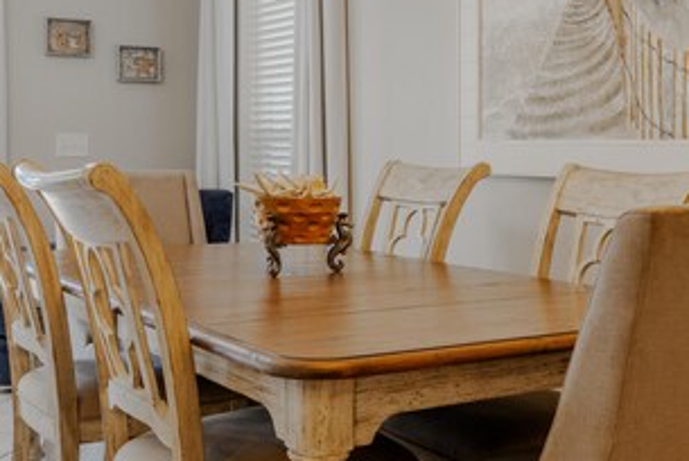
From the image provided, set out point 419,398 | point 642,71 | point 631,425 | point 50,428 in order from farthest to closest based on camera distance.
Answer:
point 642,71
point 50,428
point 419,398
point 631,425

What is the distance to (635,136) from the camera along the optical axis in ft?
9.38

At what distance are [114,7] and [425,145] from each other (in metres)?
2.21

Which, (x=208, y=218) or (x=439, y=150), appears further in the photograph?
(x=208, y=218)

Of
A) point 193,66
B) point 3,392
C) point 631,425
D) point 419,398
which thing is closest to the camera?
point 631,425

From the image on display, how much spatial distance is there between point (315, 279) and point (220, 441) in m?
0.56

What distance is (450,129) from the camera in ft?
12.0

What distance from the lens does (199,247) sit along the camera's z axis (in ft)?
10.0

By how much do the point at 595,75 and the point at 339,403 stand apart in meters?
1.86

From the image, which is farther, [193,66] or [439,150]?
[193,66]

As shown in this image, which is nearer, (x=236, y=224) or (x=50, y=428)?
(x=50, y=428)

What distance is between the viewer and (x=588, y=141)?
9.90ft

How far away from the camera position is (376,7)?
13.2 ft

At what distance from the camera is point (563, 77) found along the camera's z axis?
10.2ft

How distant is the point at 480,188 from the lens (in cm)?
351

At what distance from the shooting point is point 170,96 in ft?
17.6

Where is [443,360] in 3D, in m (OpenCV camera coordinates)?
(0.15, 0.20, 1.50)

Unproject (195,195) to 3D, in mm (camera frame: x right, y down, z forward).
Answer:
(-538, -129, 3585)

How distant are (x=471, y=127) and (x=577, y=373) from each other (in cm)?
231

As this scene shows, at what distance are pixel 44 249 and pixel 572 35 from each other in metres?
1.74

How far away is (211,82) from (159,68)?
14.3 inches

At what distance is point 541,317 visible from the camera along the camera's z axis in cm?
177

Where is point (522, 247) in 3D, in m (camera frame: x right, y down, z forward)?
(0.61, 0.06, 3.34)
